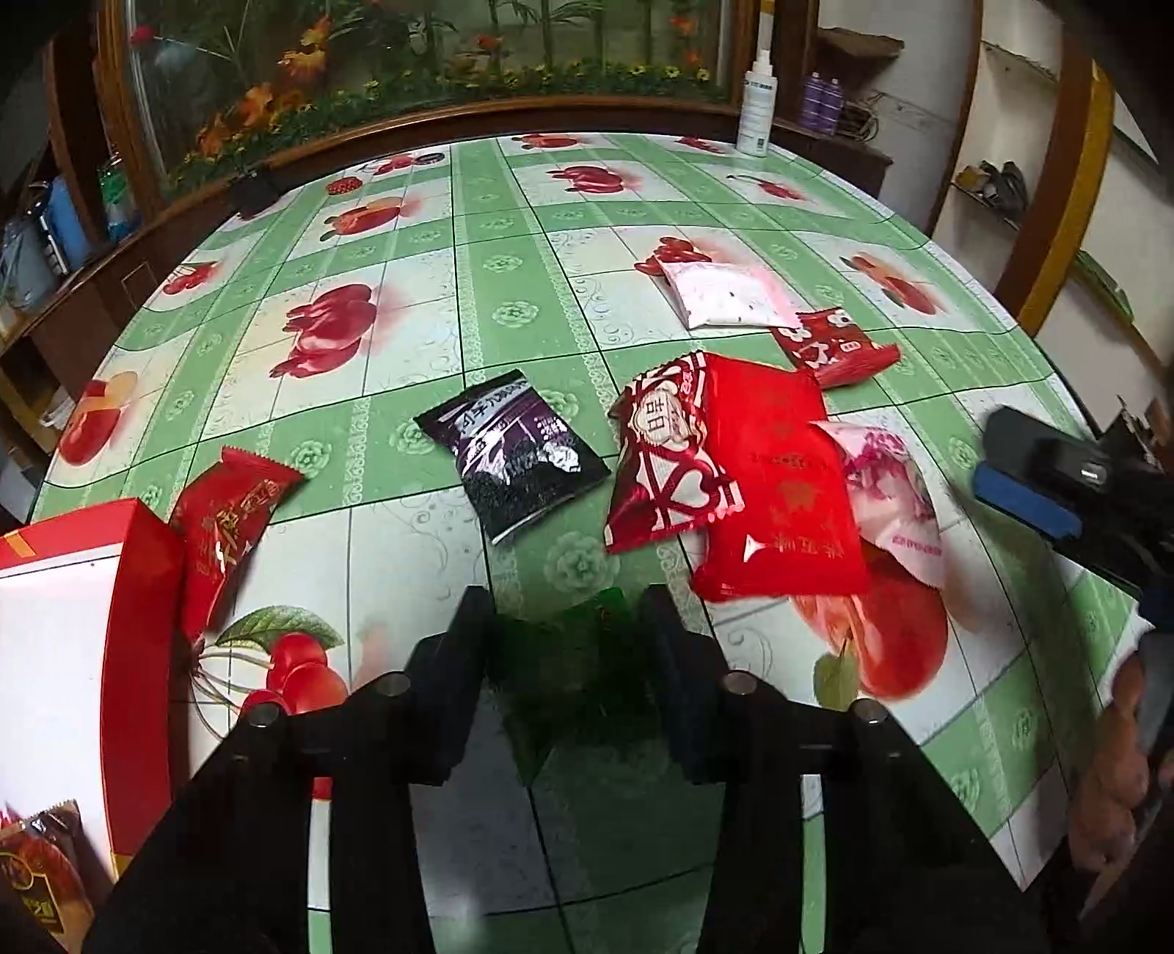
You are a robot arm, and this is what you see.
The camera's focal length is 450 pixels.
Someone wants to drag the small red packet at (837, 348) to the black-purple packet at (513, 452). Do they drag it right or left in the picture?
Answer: left
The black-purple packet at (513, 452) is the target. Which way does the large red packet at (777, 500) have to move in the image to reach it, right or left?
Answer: left
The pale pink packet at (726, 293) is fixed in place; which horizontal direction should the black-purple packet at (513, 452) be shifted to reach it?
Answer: right
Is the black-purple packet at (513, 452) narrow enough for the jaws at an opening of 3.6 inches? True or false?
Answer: true
